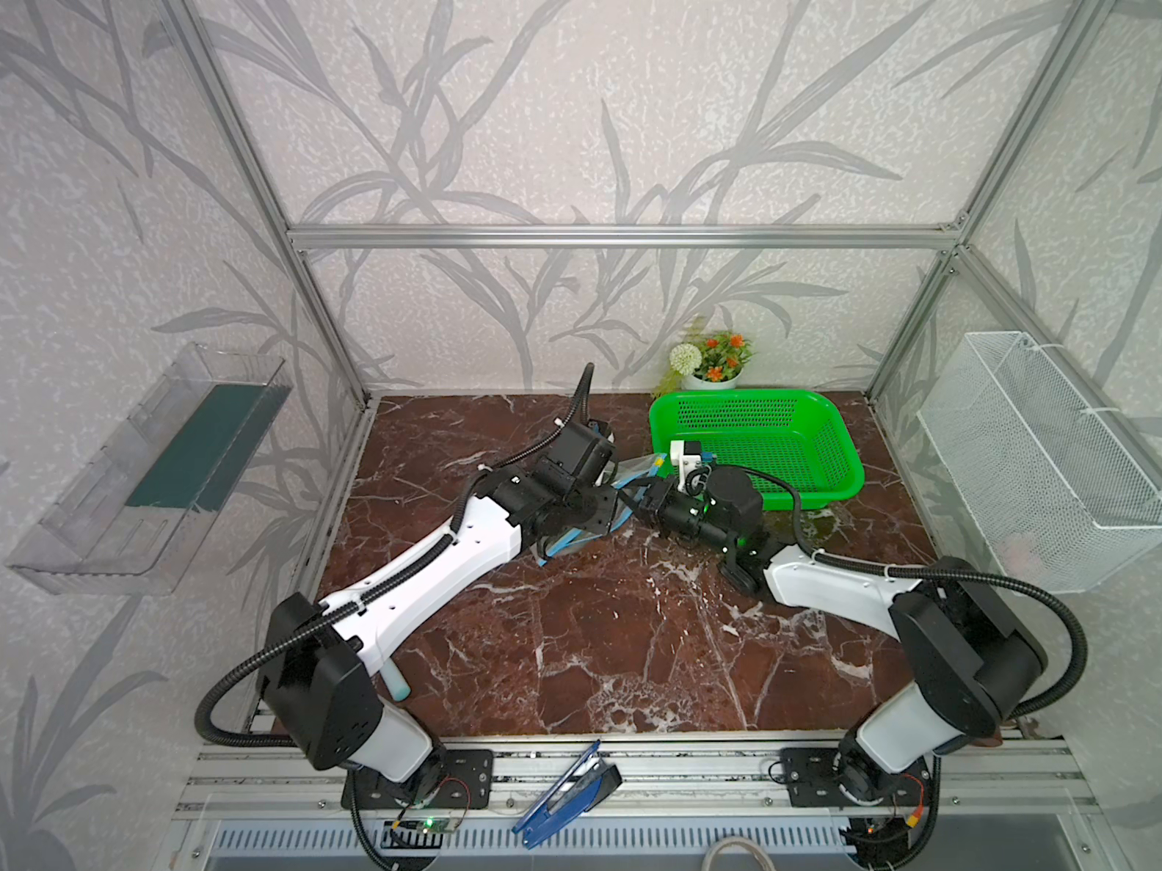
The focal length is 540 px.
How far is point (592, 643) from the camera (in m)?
0.876
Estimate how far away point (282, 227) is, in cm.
92.9
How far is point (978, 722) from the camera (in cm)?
44.9
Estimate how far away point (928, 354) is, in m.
1.093
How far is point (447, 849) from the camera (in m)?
0.705
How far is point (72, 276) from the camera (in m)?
0.589
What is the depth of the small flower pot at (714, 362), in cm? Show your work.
Actual size ≈ 11.8 cm
Opposite edges: (705, 335), (722, 390)
Apparent size = √((722 - 705)² + (390 - 335)²) = 58 px
Depth = focal length · actual size / apparent size = 540 · 11.8 / 58 = 109.9 cm
